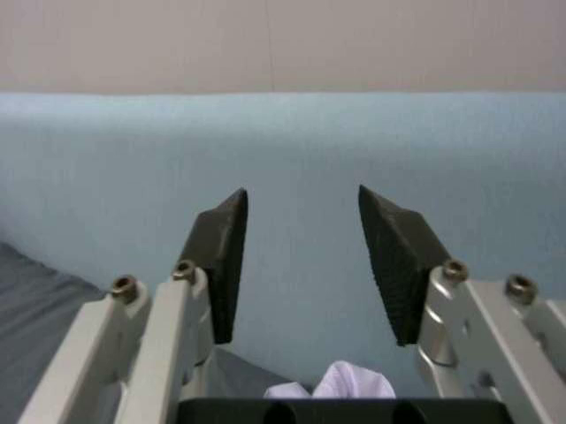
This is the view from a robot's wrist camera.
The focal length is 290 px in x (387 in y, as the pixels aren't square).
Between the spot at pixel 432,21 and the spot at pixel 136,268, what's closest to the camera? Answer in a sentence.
In this photo, of the spot at pixel 432,21 and the spot at pixel 136,268, the one closer to the camera is the spot at pixel 432,21.
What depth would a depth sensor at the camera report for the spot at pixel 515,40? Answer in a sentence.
The camera sees the spot at pixel 515,40 at a depth of 0.372 meters.
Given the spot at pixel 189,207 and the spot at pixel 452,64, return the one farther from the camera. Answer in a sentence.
Of the spot at pixel 189,207 and the spot at pixel 452,64, the one with the larger depth is the spot at pixel 189,207.
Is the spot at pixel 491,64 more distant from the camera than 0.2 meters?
yes
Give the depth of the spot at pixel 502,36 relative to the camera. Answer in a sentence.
The camera sees the spot at pixel 502,36 at a depth of 0.376 meters.
